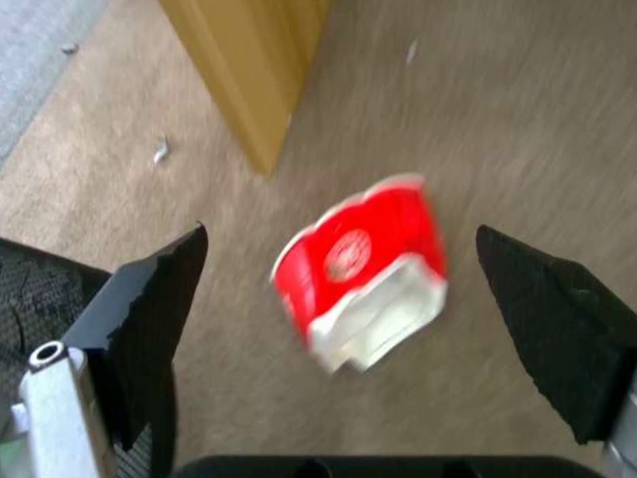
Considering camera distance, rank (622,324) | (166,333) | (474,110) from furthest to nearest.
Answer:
(474,110) > (166,333) > (622,324)

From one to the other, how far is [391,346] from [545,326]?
209 millimetres

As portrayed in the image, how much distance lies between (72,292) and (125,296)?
0.177 metres

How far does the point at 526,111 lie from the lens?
33.5 cm

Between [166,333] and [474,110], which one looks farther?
[474,110]

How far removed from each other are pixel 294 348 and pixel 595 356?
266 mm

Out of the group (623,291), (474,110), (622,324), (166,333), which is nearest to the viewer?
(622,324)

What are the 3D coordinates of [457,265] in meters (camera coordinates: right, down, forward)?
(0.125, 0.018, 0.301)

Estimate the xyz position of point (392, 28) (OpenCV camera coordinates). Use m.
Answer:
(0.098, -0.210, 0.439)

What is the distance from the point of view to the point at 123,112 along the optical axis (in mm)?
562

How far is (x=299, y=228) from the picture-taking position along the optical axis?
36.7cm

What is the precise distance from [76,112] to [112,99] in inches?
3.32

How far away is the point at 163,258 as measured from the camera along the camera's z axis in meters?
0.096

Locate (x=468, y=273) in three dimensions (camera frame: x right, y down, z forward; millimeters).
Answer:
(133, 23, 295)

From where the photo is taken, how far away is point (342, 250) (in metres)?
0.293

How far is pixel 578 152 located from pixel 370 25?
0.903 feet

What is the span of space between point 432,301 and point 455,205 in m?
0.094

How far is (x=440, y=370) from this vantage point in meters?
0.275

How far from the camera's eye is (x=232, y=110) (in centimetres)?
34.3

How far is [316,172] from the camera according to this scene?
38.9 centimetres

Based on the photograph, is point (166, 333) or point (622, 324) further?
point (166, 333)

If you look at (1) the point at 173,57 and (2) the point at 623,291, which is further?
(1) the point at 173,57

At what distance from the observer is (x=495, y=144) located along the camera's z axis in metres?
0.333
